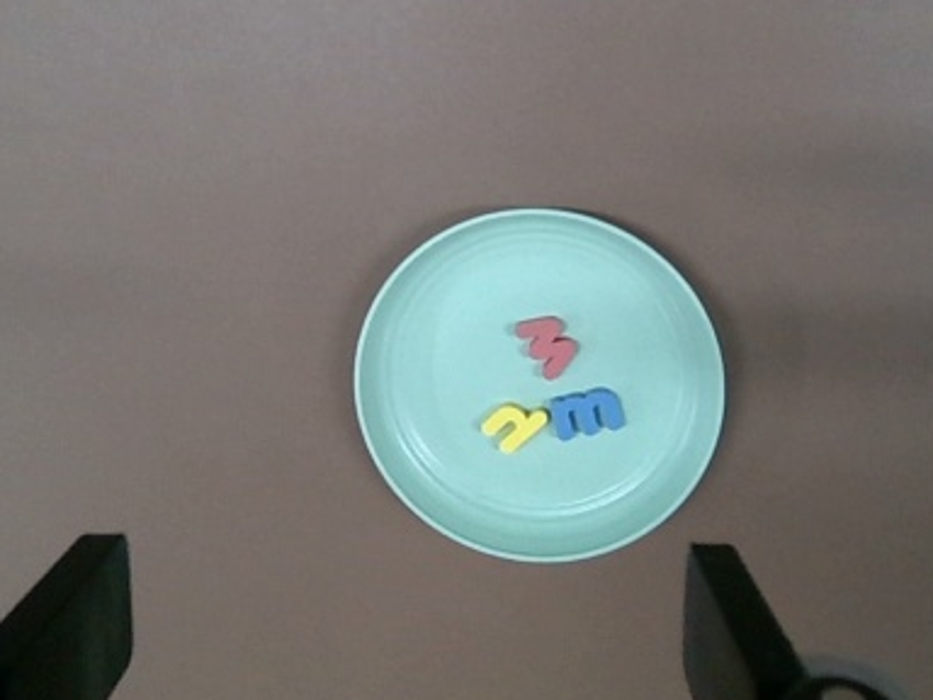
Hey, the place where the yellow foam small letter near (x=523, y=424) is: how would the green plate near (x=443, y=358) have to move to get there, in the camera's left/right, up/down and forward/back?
Right by 4.5 centimeters, then down by 3.6 centimeters, then back by 0.6 centimeters.
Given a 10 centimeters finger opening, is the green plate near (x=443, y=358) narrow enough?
No.
